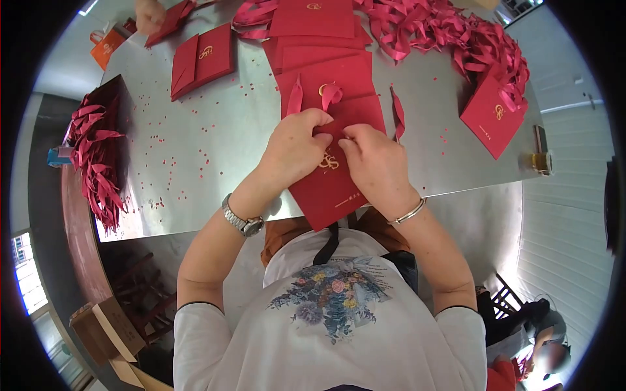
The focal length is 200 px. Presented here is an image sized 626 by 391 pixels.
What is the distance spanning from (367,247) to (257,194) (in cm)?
26.8

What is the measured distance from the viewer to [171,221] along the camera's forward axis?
1.055ft

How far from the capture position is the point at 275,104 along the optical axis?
11.80 inches

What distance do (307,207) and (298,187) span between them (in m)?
0.034

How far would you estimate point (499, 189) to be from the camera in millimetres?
1121

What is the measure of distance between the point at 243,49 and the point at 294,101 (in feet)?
0.629

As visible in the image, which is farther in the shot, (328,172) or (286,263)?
(286,263)

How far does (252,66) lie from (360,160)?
273mm

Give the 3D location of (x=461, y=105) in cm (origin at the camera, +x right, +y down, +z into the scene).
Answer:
(33.4, -22.9, 32.3)

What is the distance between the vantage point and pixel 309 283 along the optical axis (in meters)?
0.289

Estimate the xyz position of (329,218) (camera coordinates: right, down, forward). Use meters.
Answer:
(0.021, 0.020, 0.312)

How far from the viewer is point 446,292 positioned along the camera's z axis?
0.238 m

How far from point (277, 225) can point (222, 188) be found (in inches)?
7.50

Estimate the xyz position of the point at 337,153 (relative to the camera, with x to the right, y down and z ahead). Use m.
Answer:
(0.031, -0.076, 0.282)

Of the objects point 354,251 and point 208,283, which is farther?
point 354,251

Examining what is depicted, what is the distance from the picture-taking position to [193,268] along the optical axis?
8.79 inches

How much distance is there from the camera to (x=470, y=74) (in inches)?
11.59

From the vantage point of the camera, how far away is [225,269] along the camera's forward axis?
0.255 metres

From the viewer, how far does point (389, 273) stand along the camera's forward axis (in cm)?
31.6

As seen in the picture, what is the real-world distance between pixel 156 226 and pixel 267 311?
12.14 inches

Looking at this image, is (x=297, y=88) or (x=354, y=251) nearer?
(x=297, y=88)
